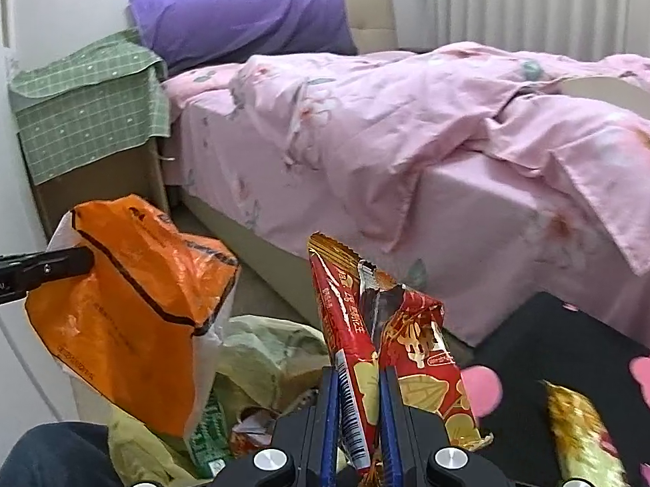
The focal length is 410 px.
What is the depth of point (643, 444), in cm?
25.7
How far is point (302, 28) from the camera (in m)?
1.85
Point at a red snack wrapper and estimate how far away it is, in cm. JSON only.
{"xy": [333, 264], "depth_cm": 14.3}
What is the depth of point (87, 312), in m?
0.23
